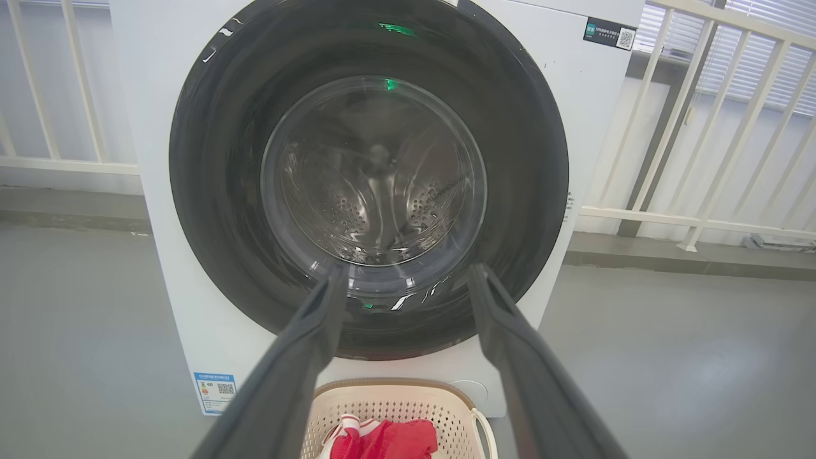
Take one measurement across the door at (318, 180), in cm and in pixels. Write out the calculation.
Physical size ≈ 47.1 cm
Edge pixels: (171, 180), (567, 180)
Size in the image = 567 - 171 = 396 px
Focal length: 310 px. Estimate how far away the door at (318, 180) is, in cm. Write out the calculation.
Distance from the camera = focal length × physical size / size in the image = 310 × 47.1 / 396 = 36.9 cm
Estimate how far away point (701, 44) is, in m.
1.15
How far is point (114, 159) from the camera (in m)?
1.26
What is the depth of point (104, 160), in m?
1.25
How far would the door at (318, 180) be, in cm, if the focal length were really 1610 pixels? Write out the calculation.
Distance from the camera = focal length × physical size / size in the image = 1610 × 47.1 / 396 = 191.5 cm
